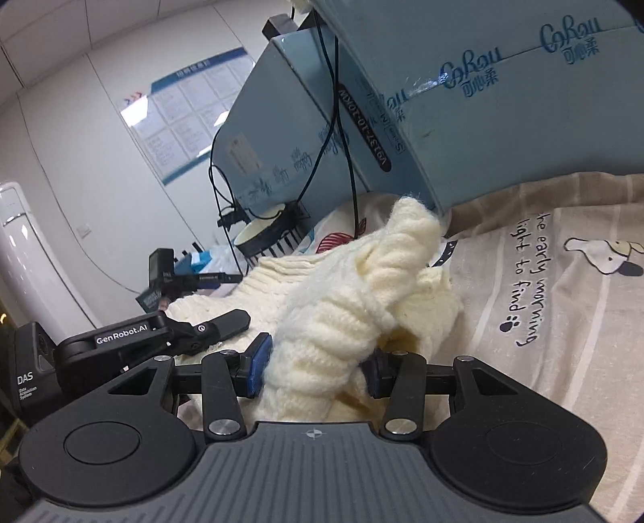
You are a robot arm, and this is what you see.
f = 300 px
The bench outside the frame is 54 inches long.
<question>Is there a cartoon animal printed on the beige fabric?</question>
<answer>Yes, a white one.</answer>
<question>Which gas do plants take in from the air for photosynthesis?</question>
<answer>Carbon dioxide</answer>
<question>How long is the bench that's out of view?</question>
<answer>The bench is 54 inches long.</answer>
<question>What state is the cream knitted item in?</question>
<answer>It is bunched up and crumpled between the gripper's jaws.</answer>
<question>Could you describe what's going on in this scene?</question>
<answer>A black gripper is holding a bunched-up cream knitted item over beige printed fabric. Light blue boxes with dark cables hanging in front of them stand behind it, and another black mechanical arm is at the left. In the background there is a white wall with a blue-edged notice board.</answer>
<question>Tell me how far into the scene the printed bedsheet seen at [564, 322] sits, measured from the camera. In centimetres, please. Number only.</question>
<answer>10.4</answer>
